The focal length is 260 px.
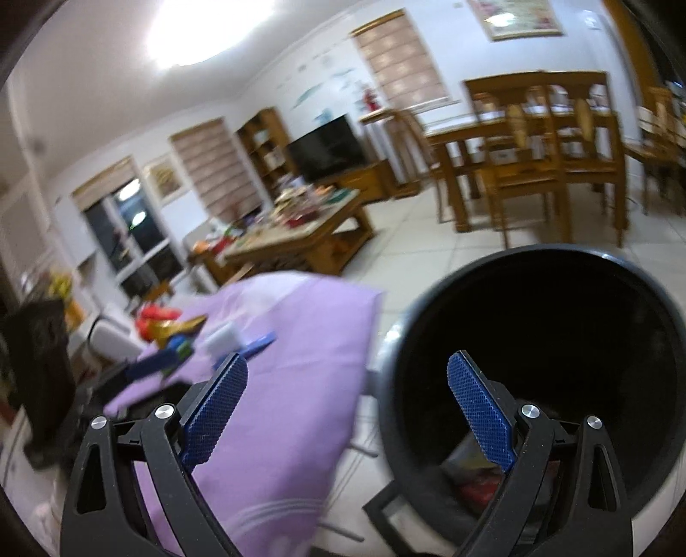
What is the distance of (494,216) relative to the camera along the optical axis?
5.264 feet

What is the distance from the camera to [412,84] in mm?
2422

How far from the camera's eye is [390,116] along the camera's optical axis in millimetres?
2549

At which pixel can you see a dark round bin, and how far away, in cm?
(536, 309), 22.5 cm

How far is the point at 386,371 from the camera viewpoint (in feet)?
0.634

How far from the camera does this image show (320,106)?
3146mm

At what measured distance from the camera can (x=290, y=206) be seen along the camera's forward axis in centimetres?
219.3

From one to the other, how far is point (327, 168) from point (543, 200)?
2.767 meters

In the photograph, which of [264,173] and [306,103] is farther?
[264,173]

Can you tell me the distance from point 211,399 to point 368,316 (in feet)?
0.702

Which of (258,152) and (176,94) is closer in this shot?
(176,94)

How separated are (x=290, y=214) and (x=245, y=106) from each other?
327.9 cm

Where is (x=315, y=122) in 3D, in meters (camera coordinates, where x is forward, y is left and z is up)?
(3.346, 0.416, 2.414)

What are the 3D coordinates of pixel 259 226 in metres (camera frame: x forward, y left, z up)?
(2.494, 0.835, 0.606)

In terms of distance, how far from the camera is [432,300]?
23.8cm

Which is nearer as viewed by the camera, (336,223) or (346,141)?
(336,223)

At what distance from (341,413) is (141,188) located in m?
4.061

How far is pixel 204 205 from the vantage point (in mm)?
3456
